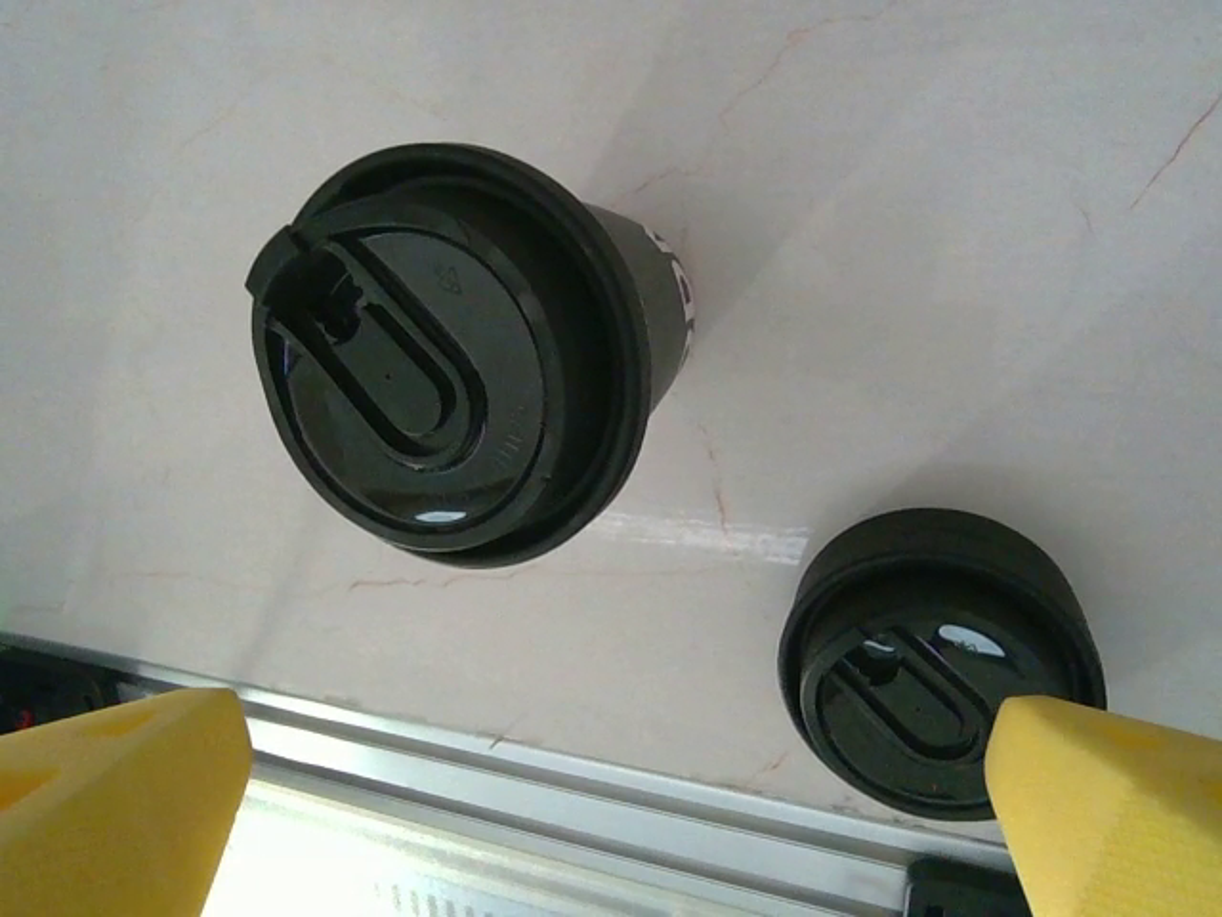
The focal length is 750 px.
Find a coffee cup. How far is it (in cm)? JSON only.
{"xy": [449, 352], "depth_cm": 14.0}
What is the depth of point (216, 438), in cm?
33.2
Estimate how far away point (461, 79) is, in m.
0.249
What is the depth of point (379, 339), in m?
0.142
